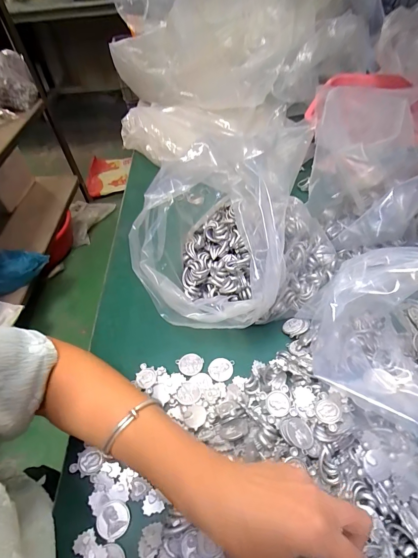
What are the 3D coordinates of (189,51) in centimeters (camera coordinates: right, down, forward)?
(-4.5, -52.2, 73.8)

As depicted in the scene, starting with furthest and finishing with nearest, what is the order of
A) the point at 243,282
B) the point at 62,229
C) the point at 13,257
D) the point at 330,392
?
1. the point at 62,229
2. the point at 13,257
3. the point at 243,282
4. the point at 330,392

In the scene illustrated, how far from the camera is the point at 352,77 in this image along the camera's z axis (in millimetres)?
708

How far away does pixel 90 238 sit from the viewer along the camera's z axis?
64.68 inches

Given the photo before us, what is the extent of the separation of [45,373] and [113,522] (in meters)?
0.152

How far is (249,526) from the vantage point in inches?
8.31

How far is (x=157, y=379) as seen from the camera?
38.3cm

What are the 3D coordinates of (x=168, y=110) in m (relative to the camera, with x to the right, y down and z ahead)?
(-0.093, -0.381, 0.728)

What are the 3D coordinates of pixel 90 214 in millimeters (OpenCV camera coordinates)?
(-635, -346, 1721)

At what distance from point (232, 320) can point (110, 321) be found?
0.615 ft

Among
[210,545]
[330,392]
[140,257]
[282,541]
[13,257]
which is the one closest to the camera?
[282,541]

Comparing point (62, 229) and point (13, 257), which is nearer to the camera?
point (13, 257)

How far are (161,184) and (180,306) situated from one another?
0.469 ft

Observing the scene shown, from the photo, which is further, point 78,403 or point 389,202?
point 389,202

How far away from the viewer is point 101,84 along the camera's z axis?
2207mm

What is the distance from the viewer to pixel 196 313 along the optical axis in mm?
374

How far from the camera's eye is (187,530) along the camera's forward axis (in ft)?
0.922

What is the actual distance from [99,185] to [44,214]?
1.643 feet

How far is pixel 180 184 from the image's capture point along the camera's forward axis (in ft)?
1.236

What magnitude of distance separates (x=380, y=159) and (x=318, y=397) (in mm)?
334

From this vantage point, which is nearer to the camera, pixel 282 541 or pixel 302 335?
pixel 282 541

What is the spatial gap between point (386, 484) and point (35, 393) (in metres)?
0.324

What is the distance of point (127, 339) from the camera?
0.431m
